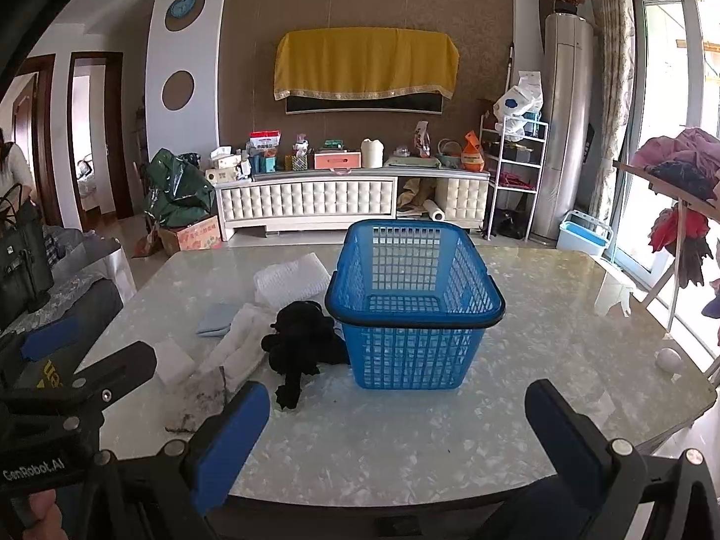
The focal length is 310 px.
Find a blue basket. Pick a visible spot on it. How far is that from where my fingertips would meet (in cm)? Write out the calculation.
Where the fingertips would meet: pixel (401, 377), depth ≈ 12.9 cm
Blue basket: pixel (414, 297), depth ≈ 50.3 cm
Forward = object depth − fingertip depth = 50.3 − 12.9 = 37.4 cm
Right of the fingertips ≈ 2.4 cm
Down from the fingertips ≈ -3.0 cm
Total distance = √(forward² + right² + down²) = √(37.4² + 2.4² + (-3.0)²) = 37.6 cm
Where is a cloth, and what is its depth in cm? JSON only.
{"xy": [325, 62], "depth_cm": 140.4}
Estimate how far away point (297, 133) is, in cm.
166.6
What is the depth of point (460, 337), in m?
0.286
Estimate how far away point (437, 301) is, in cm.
50.1
